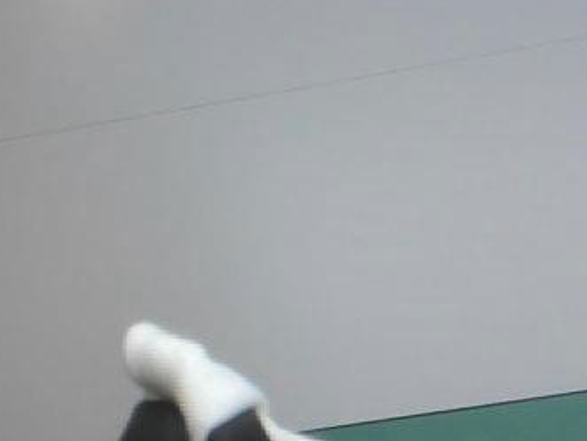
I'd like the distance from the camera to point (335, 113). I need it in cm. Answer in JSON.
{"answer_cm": 93.5}

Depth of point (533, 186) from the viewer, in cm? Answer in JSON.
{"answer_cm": 82.1}

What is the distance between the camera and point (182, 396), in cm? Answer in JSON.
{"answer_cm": 11.6}

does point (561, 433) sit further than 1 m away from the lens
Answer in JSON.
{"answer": false}

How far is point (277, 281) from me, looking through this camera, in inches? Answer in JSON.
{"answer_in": 30.3}

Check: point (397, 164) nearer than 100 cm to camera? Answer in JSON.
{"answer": true}

